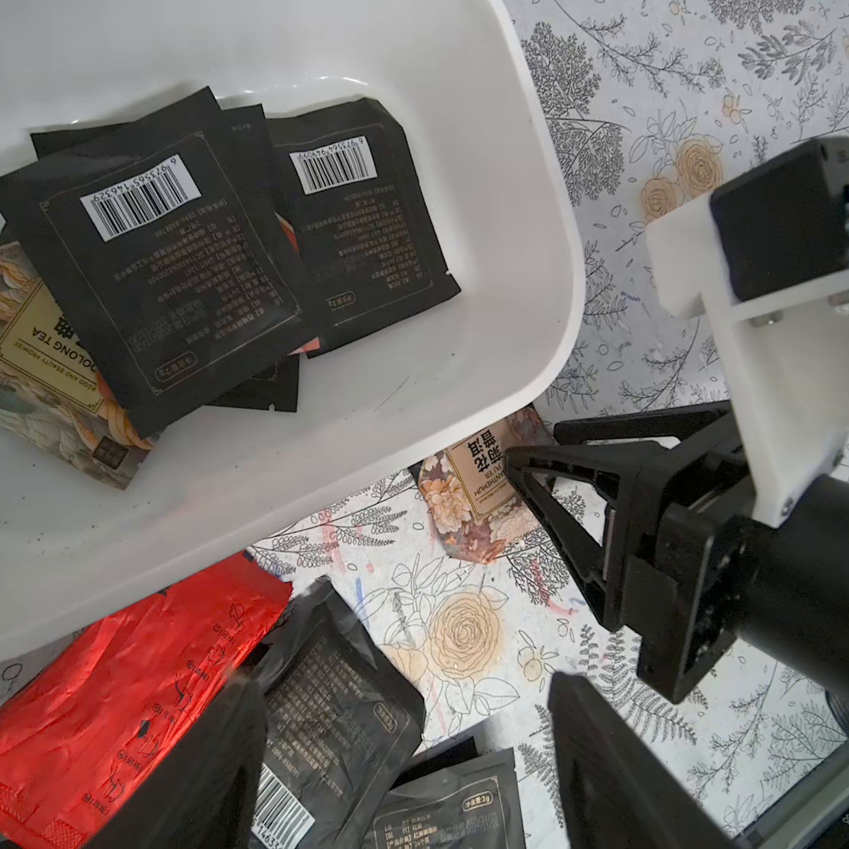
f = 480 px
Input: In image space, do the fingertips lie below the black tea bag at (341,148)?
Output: Yes.
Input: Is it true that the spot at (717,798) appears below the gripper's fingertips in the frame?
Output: Yes.
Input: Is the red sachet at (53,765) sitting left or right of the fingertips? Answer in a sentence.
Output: For alignment with the red sachet at (53,765), the direction of travel is left.
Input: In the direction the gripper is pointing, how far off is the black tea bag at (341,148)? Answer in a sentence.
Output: Only counting the approach direction, the black tea bag at (341,148) is forward of the fingertip plane by 164 mm.
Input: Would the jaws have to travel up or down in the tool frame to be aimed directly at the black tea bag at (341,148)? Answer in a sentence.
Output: To aim directly at the black tea bag at (341,148), the end effector must shift, in its own frame, up.
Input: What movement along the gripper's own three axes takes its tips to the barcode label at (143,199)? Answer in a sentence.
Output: The displacement from the fingertips to the barcode label at (143,199) in the end-effector frame is 87 mm left, 80 mm up and 117 mm forward.
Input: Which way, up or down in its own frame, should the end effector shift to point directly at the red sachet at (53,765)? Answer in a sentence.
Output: For pointing at the red sachet at (53,765), the required vertical shift in the tool frame is down.
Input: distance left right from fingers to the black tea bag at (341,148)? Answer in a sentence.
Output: Measured left/right from the fingertips, the black tea bag at (341,148) sits 23 mm left.
